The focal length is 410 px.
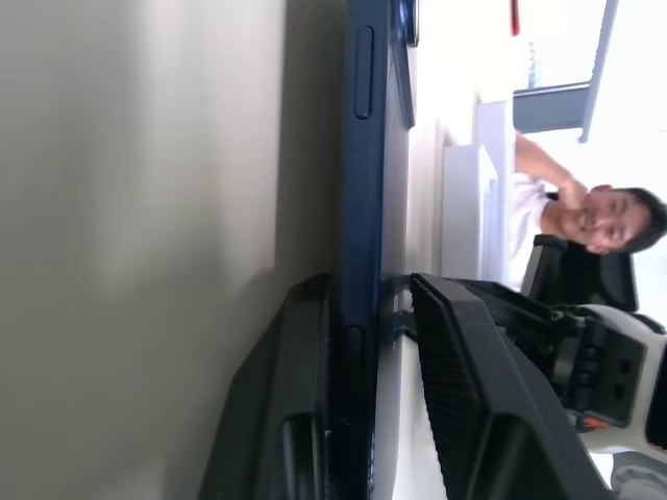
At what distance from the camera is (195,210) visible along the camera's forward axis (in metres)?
0.070

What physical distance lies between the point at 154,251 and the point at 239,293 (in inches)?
0.81

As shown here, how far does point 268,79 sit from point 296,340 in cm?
5.6

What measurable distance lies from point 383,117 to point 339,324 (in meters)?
0.040

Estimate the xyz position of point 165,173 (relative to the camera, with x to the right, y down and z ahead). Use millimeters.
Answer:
(-27, -13, 65)

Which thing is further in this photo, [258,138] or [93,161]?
[258,138]

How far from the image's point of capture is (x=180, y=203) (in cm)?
6.8

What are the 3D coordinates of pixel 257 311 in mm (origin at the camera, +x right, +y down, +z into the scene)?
(-16, 12, 85)

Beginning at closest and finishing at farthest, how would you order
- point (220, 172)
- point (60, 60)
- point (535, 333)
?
1. point (60, 60)
2. point (220, 172)
3. point (535, 333)

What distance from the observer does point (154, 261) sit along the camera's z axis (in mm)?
64

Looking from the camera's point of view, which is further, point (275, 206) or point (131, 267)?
point (275, 206)

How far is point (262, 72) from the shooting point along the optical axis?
0.085m

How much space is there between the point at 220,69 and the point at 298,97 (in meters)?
0.026

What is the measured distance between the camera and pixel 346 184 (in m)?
0.078

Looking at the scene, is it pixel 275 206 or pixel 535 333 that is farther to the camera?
pixel 535 333

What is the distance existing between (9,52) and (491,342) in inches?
3.04

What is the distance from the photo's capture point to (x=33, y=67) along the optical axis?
5.0 cm

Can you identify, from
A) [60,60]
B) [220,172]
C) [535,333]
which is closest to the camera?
[60,60]

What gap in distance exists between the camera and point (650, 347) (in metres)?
0.171

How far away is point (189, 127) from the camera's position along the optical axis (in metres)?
0.069

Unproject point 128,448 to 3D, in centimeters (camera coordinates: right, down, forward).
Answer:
(-3.1, 2.9, 6.2)

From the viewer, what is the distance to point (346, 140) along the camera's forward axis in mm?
78
